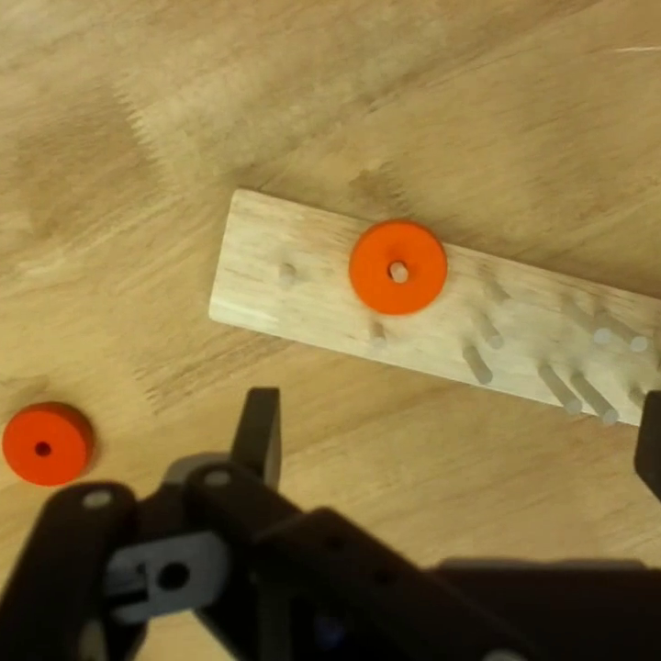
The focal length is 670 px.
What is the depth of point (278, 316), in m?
0.28
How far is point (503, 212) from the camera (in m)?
0.27
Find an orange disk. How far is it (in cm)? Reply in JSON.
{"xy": [420, 277], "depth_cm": 26.4}
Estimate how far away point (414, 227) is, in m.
0.26
